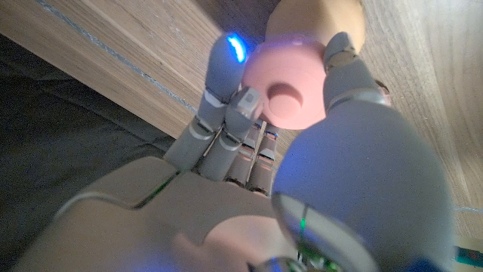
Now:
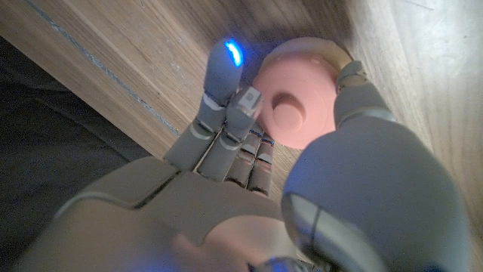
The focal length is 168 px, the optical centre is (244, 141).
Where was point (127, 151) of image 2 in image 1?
[140, 131]
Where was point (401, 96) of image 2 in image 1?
[402, 18]
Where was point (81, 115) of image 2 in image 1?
[90, 101]
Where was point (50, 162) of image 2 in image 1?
[73, 147]
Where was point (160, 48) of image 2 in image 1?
[156, 11]
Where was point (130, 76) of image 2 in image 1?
[130, 50]
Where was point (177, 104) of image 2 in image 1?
[181, 71]
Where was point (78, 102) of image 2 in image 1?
[83, 88]
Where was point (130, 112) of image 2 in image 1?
[136, 89]
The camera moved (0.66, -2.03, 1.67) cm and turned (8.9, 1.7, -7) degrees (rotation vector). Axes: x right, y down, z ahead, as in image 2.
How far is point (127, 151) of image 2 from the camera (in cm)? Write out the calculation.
In image 1: (140, 131)
Lens distortion: small
Without the rotation = (140, 131) rotated by (-8.9, -1.7, 7) degrees = (134, 144)
Disparity in x = 134 - 127 = 7 px, too small to triangulate
Depth ≈ 53.2 cm
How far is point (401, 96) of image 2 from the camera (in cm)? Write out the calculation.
In image 1: (402, 18)
Lens distortion: small, but non-square pixels can throw off triangulation
Depth ≈ 13.4 cm
